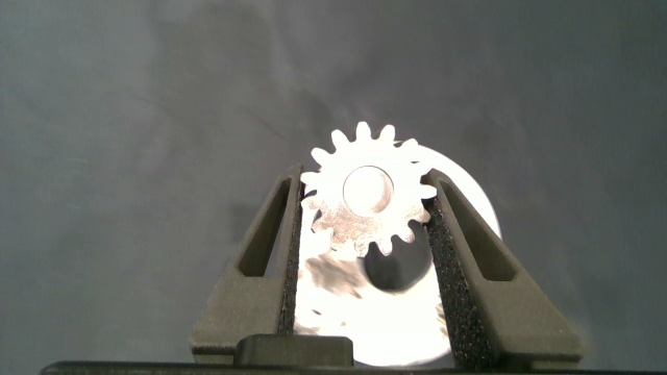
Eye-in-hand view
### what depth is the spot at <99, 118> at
19.2 centimeters or so.

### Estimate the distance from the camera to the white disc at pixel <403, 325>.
Estimated at 21.0 centimeters.

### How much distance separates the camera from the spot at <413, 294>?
Around 21.2 centimeters.

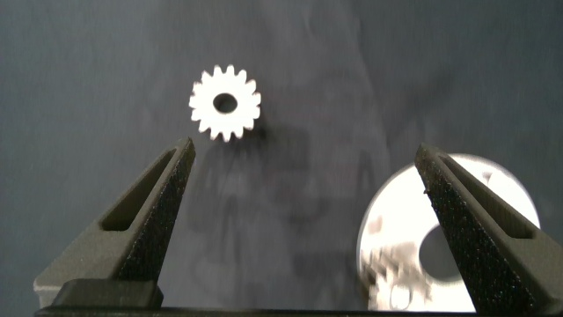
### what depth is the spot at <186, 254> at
19.8 centimeters or so.

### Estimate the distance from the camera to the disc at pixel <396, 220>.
Estimated at 20.1 centimeters.

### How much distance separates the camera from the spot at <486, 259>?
Around 8.0 centimeters.

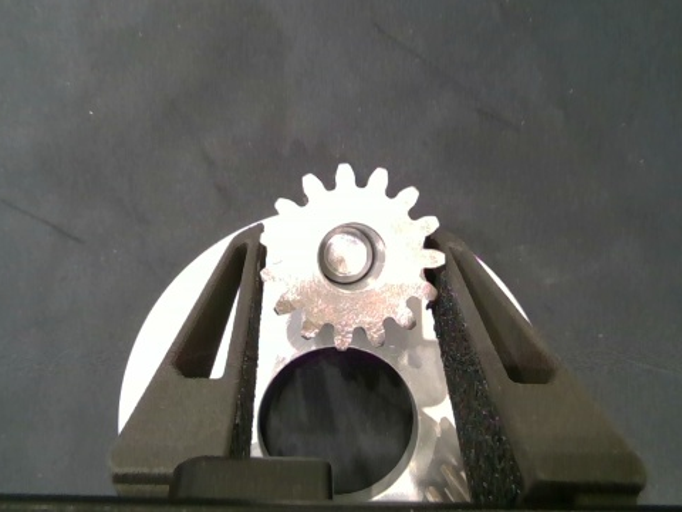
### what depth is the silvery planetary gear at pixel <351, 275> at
11.1 centimeters or so.

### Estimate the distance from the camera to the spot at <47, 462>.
Estimated at 14.3 centimeters.

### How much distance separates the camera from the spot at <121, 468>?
Around 6.2 centimeters.

